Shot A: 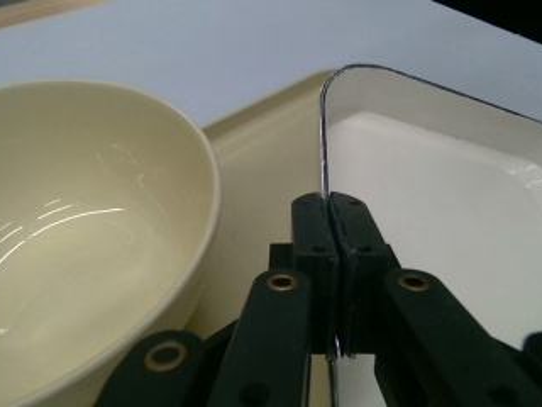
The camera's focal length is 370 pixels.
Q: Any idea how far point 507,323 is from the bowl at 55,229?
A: 213 millimeters
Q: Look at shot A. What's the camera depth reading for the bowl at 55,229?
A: 179 millimeters
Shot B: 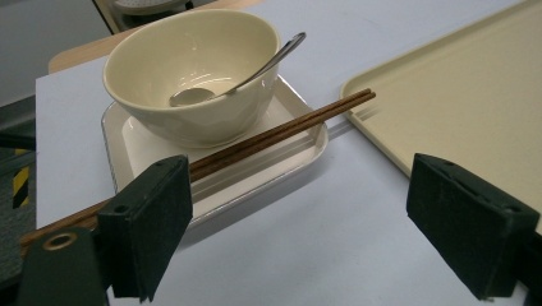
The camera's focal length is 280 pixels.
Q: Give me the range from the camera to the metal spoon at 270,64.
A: 172 millimeters
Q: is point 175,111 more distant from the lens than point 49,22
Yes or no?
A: no
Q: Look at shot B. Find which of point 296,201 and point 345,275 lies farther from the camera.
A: point 296,201
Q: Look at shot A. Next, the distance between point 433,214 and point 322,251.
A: 133 millimeters
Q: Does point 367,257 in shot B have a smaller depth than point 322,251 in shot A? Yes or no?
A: no
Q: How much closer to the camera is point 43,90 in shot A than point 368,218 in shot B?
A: 30 millimeters
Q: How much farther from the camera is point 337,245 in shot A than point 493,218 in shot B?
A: 26 millimeters
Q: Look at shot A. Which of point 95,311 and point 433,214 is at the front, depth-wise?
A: point 95,311
